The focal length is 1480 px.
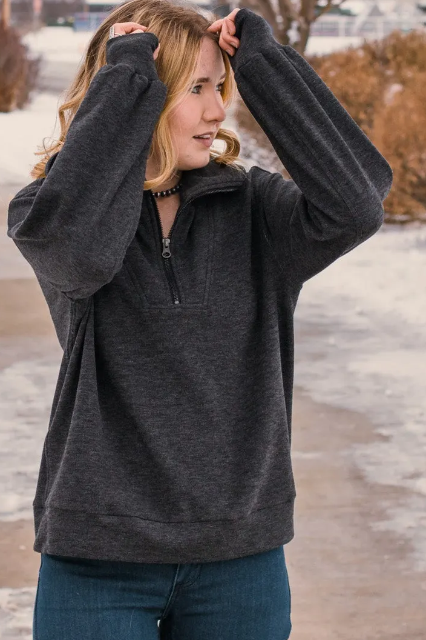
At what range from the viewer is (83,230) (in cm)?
227

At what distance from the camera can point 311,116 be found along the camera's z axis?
2464 millimetres

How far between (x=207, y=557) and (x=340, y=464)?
14.0ft

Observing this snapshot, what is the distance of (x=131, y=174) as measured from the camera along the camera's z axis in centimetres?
236

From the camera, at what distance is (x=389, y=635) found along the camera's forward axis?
474 centimetres

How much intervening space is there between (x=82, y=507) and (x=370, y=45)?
15.4m

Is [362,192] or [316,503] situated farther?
[316,503]

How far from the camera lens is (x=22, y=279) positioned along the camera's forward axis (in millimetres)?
10911

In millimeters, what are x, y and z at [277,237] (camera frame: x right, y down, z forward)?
(109, -139, 2495)

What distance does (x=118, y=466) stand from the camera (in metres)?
2.35

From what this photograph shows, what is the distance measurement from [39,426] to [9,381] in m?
0.89

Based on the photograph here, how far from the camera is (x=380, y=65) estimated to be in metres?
16.8

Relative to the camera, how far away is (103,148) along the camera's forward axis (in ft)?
7.71

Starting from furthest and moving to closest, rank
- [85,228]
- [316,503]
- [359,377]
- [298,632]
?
[359,377], [316,503], [298,632], [85,228]

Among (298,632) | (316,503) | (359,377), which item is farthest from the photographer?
(359,377)

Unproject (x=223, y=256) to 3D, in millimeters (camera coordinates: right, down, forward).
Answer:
(18, -105, 2448)

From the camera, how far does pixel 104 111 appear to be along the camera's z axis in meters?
2.36

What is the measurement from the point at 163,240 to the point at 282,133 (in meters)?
0.27

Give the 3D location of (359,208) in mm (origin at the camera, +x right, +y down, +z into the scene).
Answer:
(243, -185, 2450)

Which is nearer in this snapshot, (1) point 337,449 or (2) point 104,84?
(2) point 104,84

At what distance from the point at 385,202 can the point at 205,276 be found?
38.8 feet

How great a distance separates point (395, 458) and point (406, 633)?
1.94 meters

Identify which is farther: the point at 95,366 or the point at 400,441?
the point at 400,441
